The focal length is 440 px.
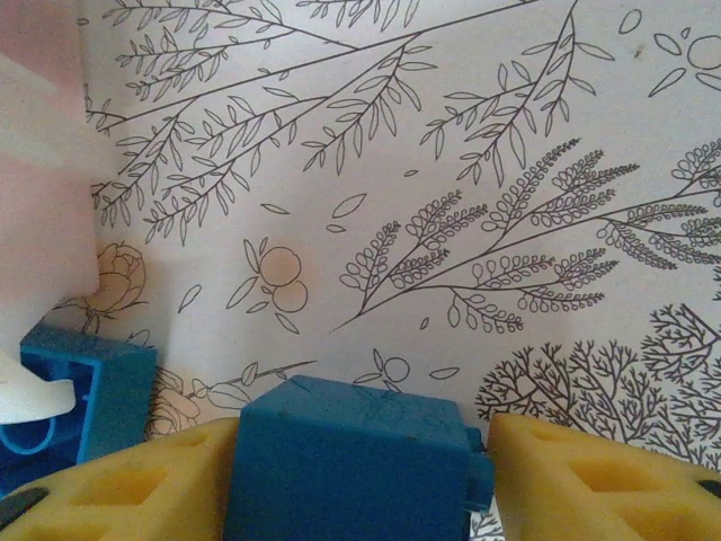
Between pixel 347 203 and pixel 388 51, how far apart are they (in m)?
0.038

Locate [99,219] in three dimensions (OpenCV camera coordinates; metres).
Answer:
(-0.069, -0.013, 0.114)

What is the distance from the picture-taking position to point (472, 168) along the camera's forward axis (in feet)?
0.333

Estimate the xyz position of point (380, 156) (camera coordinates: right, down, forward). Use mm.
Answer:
(4, -27, 105)

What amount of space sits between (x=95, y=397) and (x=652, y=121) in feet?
0.434

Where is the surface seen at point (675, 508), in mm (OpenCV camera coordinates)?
(41, 32, 58)

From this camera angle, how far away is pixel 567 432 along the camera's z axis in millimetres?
79

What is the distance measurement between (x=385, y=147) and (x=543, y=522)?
0.081 m

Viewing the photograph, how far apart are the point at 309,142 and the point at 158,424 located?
0.079 m

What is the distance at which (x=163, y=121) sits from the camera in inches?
4.44

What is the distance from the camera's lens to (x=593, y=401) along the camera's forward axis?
0.095 metres

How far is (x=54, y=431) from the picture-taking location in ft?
0.290

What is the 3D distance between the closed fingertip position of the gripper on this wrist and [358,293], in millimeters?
32

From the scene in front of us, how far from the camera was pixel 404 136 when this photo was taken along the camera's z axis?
104mm

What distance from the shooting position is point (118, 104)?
115 mm

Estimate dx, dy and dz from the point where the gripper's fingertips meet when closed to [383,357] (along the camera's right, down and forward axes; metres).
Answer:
(0.003, -0.015, 0.008)

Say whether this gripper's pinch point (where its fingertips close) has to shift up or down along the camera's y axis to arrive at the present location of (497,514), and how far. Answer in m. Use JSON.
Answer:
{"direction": "down", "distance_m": 0.018}

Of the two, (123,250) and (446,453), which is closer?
(446,453)

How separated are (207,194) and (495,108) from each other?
0.072 metres

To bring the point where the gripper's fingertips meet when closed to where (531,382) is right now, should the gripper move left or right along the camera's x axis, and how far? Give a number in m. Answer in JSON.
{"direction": "right", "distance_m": 0.036}

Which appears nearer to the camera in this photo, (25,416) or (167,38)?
(25,416)

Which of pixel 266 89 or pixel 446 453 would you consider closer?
pixel 446 453

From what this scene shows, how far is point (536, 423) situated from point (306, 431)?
0.144 feet

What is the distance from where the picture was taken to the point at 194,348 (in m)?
0.108

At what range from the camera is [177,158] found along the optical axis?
0.366 ft
